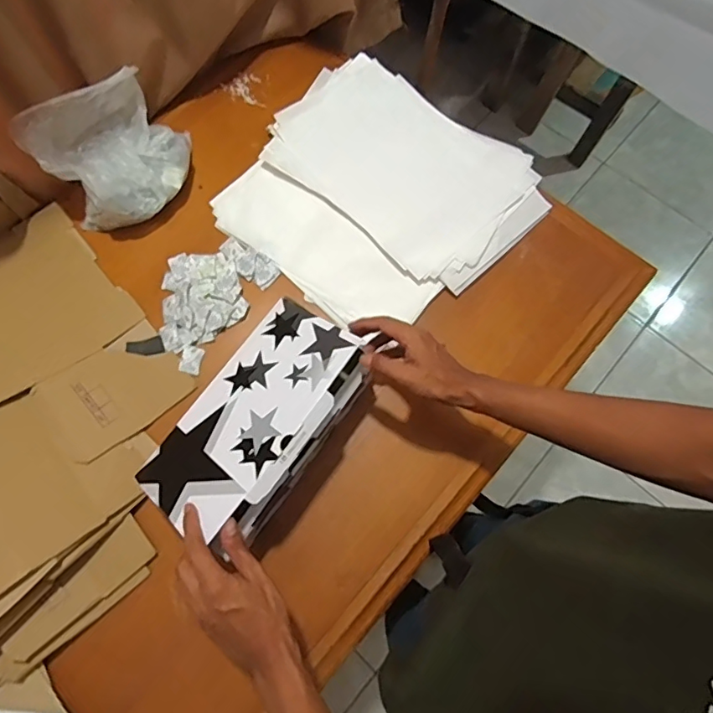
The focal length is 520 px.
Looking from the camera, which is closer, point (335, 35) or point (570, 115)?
point (335, 35)

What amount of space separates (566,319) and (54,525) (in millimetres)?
749

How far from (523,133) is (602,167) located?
0.29 meters

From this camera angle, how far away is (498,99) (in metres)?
1.73

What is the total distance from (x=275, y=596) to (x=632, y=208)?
1.73 m

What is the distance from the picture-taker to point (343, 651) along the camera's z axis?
2.175 feet

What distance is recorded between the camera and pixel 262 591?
1.702ft

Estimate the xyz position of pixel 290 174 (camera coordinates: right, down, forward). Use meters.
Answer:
(-0.106, -0.291, 0.799)

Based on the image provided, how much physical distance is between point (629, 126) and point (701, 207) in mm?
371

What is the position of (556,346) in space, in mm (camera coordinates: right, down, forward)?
(292, -18, 790)

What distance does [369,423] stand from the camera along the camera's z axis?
28.71 inches

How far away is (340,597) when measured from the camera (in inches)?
26.64

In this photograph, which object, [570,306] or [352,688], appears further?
[352,688]

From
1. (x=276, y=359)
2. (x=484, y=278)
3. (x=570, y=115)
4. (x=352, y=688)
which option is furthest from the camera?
(x=570, y=115)

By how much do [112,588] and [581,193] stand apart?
5.697ft

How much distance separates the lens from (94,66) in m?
0.69

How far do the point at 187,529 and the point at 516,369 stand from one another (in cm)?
49.2

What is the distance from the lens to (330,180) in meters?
0.81

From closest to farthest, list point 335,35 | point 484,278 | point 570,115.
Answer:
point 484,278
point 335,35
point 570,115

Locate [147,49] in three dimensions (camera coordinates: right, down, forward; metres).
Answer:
(-0.318, -0.466, 0.729)

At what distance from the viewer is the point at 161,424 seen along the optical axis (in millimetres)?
720

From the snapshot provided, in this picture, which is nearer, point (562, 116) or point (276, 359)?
point (276, 359)

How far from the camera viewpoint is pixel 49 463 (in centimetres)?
65.1
